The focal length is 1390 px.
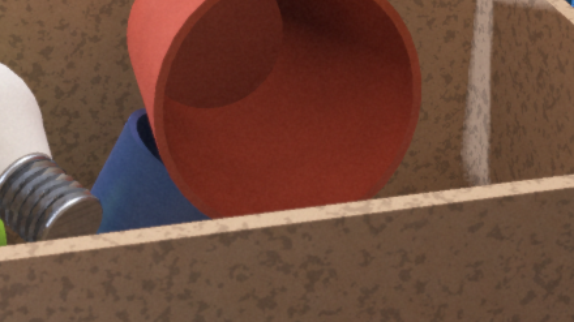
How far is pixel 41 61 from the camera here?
0.542 m

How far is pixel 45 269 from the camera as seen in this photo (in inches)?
14.12

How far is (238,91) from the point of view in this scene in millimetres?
542

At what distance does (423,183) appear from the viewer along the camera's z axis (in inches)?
24.40

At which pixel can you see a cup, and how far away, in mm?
(273,82), 539 mm

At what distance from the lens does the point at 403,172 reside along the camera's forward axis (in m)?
0.614

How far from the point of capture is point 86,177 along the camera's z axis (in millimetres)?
571

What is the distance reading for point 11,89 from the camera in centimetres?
45.7

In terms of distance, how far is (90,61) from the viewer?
547 mm
